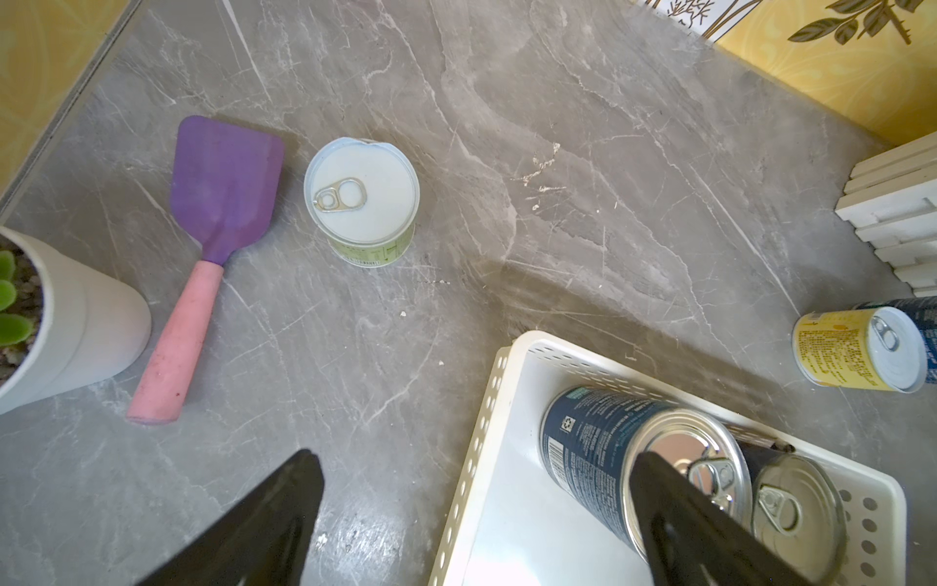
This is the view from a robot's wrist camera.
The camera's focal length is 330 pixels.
- Forward gap along the gripper's axis between gripper tips and the plant pot located at <92, 336>?
a: 87 millimeters b: 41 millimeters
- a
- Forward gap along the gripper's axis between gripper tips and the pink handle located at <157, 401>?
a: 165 millimeters b: 88 millimeters
- b
- Camera view: the plant pot located at <92, 336> left or right of the gripper?
a: left b: right
- a
- In which direction and by how much should the end effector translate sideways to align with the pink handle located at <157, 401>?
a: right: 194 millimeters b: left: 194 millimeters
- b
